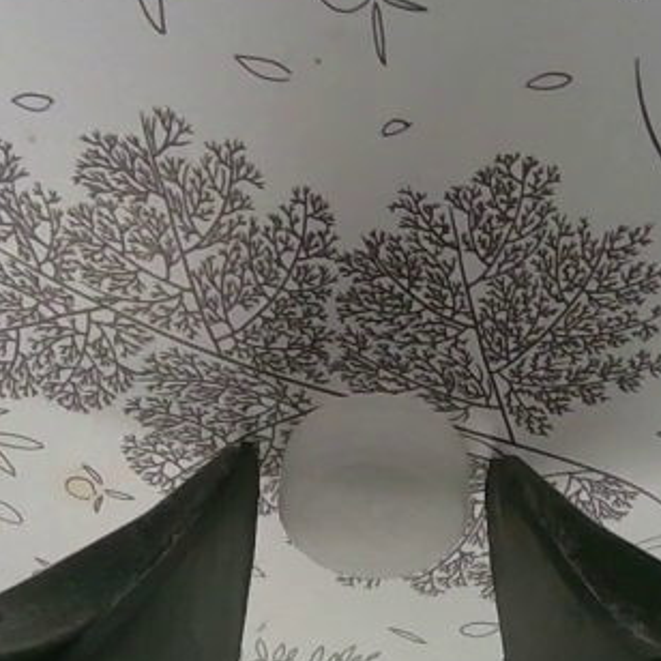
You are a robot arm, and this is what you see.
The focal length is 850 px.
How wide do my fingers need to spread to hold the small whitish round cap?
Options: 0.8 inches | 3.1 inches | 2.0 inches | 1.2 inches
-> 1.2 inches
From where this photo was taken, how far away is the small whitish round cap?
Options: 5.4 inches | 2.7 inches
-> 5.4 inches
